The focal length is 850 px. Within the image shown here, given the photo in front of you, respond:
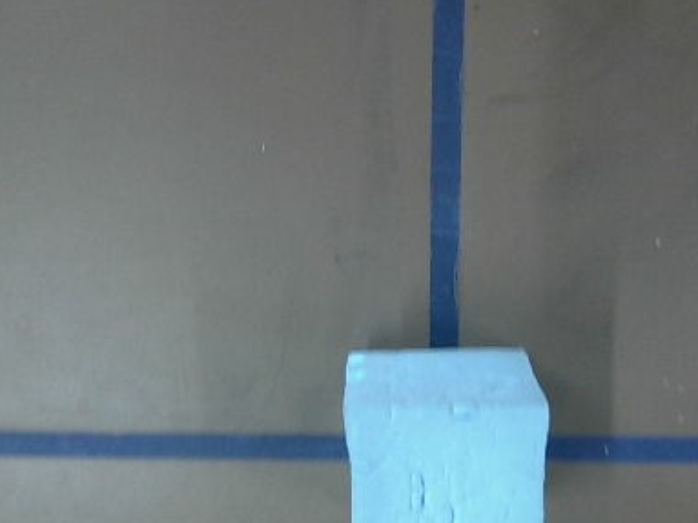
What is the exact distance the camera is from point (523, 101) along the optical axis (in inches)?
10.78

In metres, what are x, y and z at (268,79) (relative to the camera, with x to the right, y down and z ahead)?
(-0.026, -0.059, 0.277)

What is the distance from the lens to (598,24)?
268 millimetres

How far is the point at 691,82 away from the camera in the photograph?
269 mm

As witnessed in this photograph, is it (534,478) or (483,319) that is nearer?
(534,478)

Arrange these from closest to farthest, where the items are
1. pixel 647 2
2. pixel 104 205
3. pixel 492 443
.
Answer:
pixel 492 443 → pixel 647 2 → pixel 104 205

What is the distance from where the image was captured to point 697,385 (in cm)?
28.7

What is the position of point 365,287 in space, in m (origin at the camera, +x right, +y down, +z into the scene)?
(0.006, 0.009, 0.288)

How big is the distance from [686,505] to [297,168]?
181mm

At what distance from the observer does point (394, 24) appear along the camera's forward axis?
272 millimetres

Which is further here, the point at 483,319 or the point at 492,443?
the point at 483,319

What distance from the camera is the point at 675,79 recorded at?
0.884 feet

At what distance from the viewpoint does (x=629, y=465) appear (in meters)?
0.29

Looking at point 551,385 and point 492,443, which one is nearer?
point 492,443

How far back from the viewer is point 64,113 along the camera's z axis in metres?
0.28

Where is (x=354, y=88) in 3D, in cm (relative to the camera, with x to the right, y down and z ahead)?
(0.2, -5.6, 27.6)

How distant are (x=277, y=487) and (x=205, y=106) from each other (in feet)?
0.45

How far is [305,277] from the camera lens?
0.947 ft

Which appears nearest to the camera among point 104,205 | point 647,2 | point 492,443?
point 492,443

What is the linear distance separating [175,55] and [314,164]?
0.06 meters

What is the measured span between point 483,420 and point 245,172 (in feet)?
0.38

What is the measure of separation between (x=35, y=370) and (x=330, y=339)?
0.10m

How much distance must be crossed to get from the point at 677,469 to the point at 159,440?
18.4 centimetres
